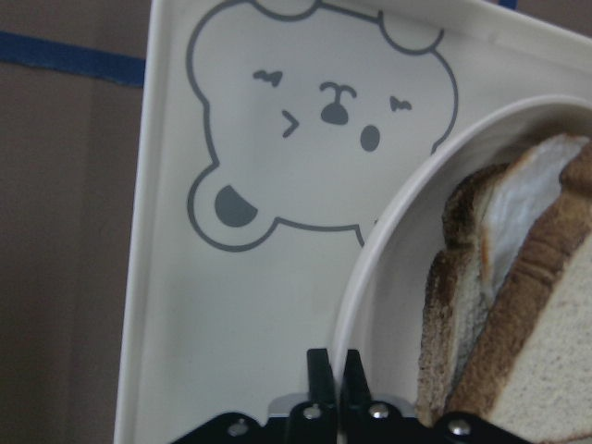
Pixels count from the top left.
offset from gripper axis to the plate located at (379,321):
Right: 2.1 centimeters and up: 1.5 centimeters
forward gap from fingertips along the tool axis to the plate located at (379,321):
1.8 centimeters
